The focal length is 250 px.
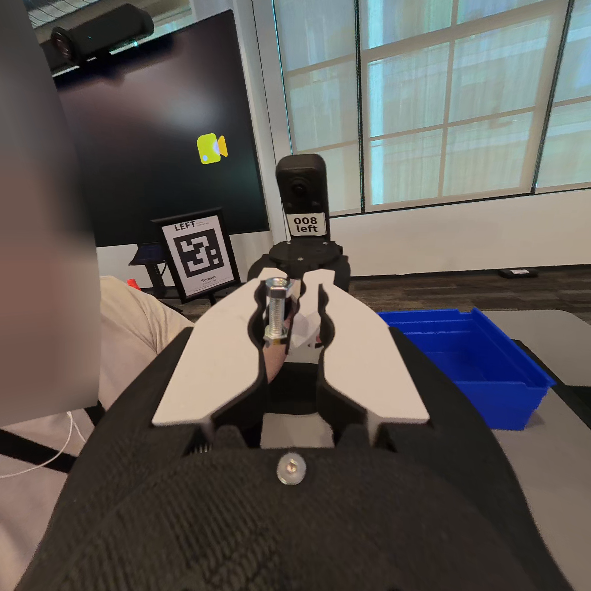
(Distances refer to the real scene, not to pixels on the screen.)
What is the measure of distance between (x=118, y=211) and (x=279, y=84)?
1956mm

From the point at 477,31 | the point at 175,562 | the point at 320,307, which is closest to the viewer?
the point at 175,562

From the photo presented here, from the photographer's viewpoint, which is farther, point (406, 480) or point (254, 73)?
point (254, 73)

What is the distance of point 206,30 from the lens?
114.0 centimetres

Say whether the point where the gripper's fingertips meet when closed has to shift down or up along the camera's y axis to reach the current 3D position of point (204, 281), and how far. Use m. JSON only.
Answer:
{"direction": "up", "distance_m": 0.047}

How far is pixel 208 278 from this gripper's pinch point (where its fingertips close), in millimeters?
902

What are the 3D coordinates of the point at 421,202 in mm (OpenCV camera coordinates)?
(1319, -980, 2602)

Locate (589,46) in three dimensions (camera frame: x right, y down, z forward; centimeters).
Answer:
(227.2, -192.2, 191.7)

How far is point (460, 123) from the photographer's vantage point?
7.454 feet

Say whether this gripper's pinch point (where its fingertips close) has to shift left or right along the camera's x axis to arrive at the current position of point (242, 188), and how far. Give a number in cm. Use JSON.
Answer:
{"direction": "left", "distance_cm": 29.8}

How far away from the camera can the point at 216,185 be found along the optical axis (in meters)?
1.439

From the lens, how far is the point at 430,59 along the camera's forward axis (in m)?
2.149

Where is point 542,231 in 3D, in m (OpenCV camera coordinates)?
(2.388, -0.621, 2.400)

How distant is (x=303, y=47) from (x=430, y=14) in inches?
41.86

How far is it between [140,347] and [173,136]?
4.798ft

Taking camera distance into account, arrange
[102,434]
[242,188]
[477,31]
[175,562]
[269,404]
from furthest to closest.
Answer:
[477,31] → [242,188] → [269,404] → [102,434] → [175,562]

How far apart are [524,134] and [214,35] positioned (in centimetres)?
264.2

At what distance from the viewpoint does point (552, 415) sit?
383 millimetres

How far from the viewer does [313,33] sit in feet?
7.385

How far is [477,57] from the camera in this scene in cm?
207.8

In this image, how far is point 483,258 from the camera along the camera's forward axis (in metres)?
2.609

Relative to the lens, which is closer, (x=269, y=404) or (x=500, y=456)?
(x=500, y=456)

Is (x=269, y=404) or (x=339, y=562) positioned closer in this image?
(x=339, y=562)

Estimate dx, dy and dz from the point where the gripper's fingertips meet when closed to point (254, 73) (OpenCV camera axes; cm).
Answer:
(-36.7, -198.4, 208.0)

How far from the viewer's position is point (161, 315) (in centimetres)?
41.5

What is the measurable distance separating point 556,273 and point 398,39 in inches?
104.03

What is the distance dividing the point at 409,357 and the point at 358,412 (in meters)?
0.028
